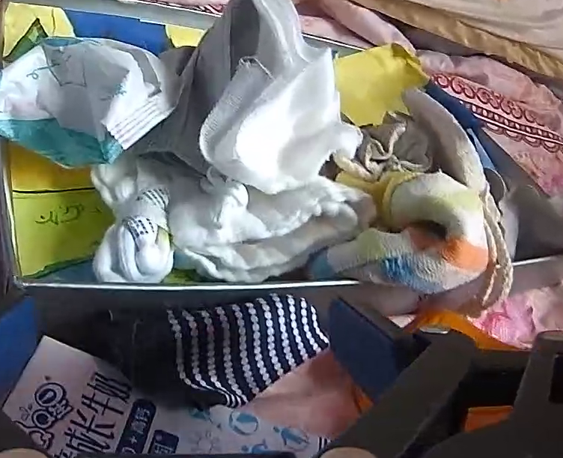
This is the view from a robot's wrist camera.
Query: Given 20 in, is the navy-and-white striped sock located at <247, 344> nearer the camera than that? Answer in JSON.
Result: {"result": true}
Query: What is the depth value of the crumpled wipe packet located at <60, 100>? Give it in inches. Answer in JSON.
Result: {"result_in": 8.0}
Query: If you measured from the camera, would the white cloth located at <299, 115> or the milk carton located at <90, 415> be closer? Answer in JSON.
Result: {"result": "milk carton"}
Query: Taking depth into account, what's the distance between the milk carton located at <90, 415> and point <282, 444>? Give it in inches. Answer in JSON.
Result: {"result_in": 2.3}
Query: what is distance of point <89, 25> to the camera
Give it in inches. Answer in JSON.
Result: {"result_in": 13.8}
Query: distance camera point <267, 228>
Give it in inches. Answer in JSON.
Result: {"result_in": 8.9}
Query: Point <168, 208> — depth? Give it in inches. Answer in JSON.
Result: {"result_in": 8.8}
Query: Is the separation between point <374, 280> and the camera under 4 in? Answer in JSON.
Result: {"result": false}
